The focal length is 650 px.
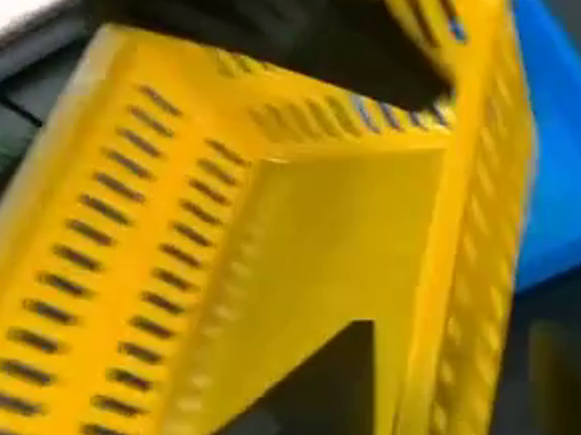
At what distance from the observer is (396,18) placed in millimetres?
147

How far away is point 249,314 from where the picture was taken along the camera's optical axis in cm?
18.1

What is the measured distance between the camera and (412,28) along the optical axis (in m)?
0.147

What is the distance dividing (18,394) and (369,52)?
10.7 cm

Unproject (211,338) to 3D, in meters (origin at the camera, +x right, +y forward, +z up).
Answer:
(-0.021, 0.183, -0.034)

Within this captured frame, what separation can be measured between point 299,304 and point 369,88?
0.201ft

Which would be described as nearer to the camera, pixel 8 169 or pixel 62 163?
pixel 62 163

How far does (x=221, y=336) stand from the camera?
0.596 ft

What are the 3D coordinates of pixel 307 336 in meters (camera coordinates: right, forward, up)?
(0.005, 0.167, -0.031)

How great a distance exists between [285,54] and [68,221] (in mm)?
67

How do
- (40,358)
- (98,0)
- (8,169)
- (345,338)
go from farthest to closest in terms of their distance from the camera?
1. (8,169)
2. (40,358)
3. (98,0)
4. (345,338)

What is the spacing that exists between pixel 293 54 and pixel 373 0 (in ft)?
0.076

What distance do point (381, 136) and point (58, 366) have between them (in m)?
0.098

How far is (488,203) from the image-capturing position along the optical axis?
0.403ft

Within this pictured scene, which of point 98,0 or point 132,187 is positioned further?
point 132,187

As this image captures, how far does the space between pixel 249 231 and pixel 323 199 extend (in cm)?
2.5

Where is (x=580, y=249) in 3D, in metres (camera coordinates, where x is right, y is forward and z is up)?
(0.134, 0.281, -0.015)

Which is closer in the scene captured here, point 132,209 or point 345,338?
point 345,338

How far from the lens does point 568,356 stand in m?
0.084

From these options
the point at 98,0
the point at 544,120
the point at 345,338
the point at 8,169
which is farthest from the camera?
the point at 8,169

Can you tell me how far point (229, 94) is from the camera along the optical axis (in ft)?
0.609

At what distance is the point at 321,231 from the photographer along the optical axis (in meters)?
0.180

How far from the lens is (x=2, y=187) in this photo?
604mm
